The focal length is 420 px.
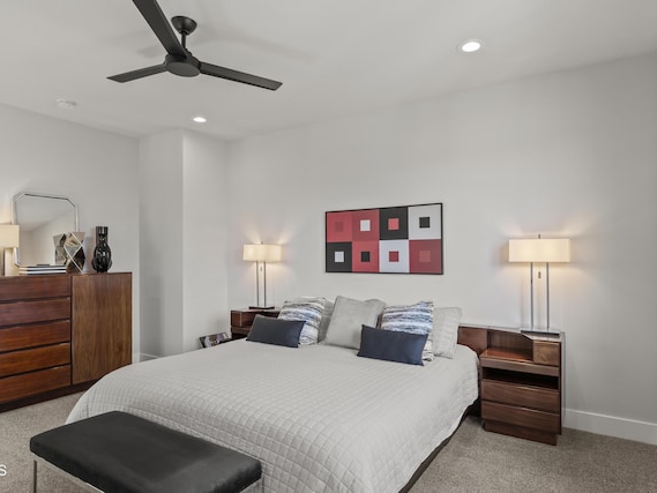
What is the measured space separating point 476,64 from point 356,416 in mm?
2684

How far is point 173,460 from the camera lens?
1817 mm

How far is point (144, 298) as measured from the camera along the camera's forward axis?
5208 millimetres

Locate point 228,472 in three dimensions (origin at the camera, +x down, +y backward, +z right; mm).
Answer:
(923, -1729, -408)

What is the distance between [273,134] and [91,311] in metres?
2.71

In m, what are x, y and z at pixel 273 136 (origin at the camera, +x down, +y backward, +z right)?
(-1.30, -4.99, -0.65)

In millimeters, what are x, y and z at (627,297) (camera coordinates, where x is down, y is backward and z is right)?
(371, -3030, 2189)

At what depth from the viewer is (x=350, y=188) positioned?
4402 mm

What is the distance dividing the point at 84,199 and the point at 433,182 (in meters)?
3.80

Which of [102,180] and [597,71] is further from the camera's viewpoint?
[102,180]

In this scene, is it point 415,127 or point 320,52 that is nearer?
point 320,52

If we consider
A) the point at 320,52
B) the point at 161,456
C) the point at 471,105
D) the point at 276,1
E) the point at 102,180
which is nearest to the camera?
the point at 161,456

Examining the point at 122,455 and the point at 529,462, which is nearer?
the point at 122,455

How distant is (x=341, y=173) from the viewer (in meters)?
4.47

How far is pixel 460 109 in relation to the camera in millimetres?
3736

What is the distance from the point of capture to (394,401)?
7.36ft

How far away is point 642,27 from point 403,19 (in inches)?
61.1

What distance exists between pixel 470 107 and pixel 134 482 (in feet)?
11.7

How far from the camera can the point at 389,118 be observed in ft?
13.6

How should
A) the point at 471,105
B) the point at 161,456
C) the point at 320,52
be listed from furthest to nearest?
the point at 471,105
the point at 320,52
the point at 161,456

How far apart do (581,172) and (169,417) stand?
3.30 m

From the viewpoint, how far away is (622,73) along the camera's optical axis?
121 inches

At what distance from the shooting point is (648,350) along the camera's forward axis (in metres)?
2.97
